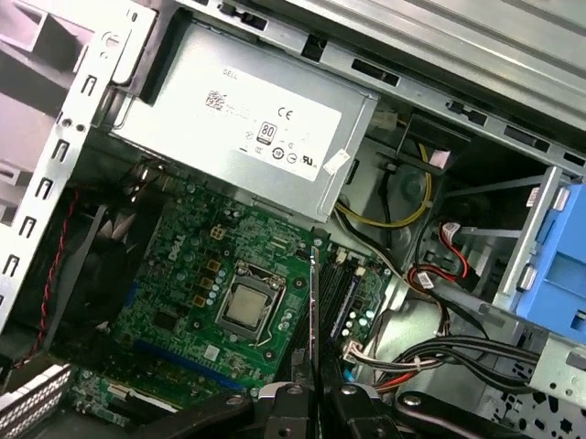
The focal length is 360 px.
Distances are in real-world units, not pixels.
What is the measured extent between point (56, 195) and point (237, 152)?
99 mm

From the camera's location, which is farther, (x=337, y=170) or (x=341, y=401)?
(x=337, y=170)

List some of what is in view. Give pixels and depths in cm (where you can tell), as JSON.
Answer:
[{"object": "CPU socket", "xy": [248, 306], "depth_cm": 34.3}, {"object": "ram", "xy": [313, 303]}]

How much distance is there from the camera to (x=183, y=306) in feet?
1.135

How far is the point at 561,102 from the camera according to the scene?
19.0 cm

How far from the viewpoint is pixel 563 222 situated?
0.198 metres

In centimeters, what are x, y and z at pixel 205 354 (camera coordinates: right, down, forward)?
(-8.3, 12.5, 34.8)

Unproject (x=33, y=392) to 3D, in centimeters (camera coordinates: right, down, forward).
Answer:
(-20.3, 13.2, 28.1)

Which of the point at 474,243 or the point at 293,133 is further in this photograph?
the point at 474,243

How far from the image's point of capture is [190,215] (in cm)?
34.7

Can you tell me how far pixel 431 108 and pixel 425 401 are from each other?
0.154m

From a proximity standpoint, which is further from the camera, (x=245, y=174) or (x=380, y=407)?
(x=245, y=174)

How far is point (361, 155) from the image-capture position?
14.15 inches

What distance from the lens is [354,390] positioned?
0.110 m

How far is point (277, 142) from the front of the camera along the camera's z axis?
0.676 ft

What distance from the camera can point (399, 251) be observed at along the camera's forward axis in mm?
359

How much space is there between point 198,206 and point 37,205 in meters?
0.164

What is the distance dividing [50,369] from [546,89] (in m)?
0.395
